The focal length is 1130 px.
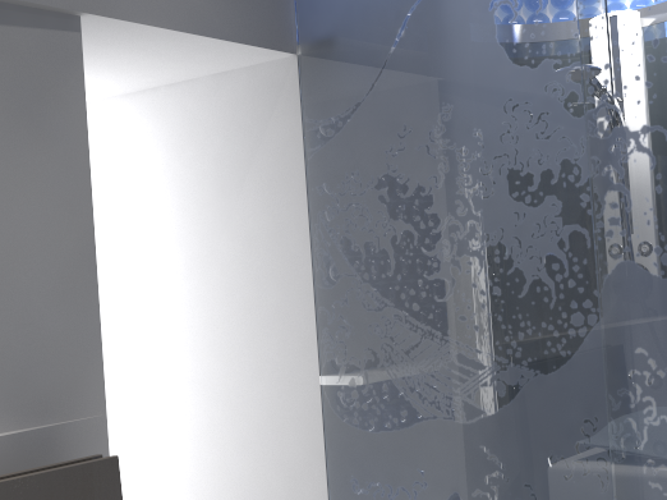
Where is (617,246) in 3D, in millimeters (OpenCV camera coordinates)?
(786, -10, 3164)

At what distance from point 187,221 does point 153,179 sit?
0.24 m

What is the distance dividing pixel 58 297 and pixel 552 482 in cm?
152

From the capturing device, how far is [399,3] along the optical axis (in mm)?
3604

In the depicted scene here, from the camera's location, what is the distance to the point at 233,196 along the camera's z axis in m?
4.07

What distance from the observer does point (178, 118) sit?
4.23 m

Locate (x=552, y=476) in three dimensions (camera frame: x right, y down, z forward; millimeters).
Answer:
(638, 660, 3323)

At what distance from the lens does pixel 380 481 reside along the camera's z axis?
3.69 m

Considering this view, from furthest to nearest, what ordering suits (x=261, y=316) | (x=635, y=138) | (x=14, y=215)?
(x=261, y=316)
(x=635, y=138)
(x=14, y=215)

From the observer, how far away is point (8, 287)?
286 cm

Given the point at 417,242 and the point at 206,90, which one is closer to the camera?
the point at 417,242

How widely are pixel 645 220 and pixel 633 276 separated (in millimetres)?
158

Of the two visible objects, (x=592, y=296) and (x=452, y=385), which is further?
(x=452, y=385)

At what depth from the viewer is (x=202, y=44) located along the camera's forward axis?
3.60m

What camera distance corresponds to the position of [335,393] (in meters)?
3.79

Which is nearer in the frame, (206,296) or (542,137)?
(542,137)

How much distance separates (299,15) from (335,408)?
133 cm

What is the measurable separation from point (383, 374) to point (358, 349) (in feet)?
0.41

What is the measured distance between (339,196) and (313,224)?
142 millimetres

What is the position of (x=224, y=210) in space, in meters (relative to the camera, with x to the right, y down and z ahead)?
(-0.40, -0.14, 4.10)

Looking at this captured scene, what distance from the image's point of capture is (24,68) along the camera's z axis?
295 cm

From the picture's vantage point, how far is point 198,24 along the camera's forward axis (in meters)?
3.47

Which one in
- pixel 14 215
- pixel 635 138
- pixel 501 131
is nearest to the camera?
pixel 14 215
